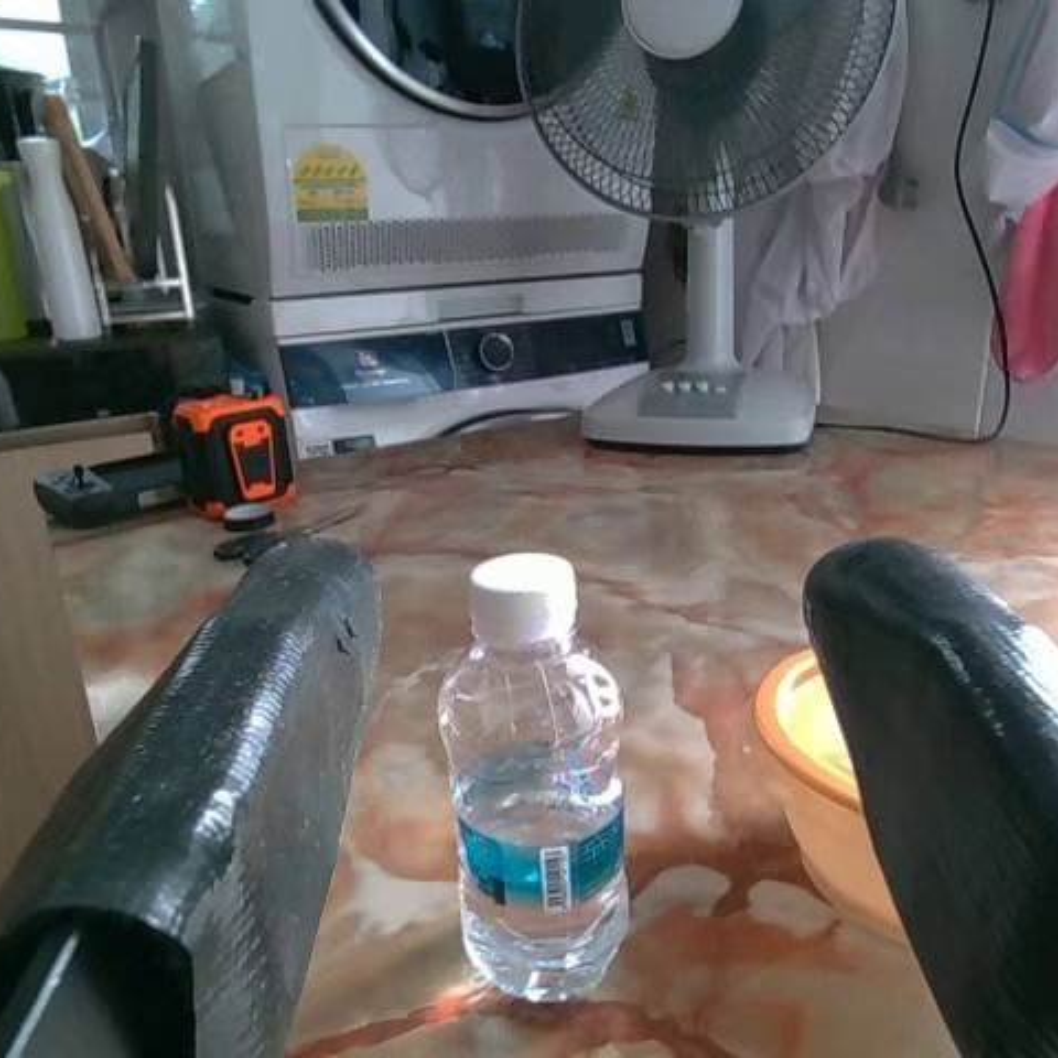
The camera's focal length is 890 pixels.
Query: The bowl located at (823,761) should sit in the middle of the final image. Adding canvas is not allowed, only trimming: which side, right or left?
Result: Left
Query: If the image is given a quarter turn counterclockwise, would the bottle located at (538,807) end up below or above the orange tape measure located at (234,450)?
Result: Above
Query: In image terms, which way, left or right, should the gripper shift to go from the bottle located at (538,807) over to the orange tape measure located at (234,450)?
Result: Left
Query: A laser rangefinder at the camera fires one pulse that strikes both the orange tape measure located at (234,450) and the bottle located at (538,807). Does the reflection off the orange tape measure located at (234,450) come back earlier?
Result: No
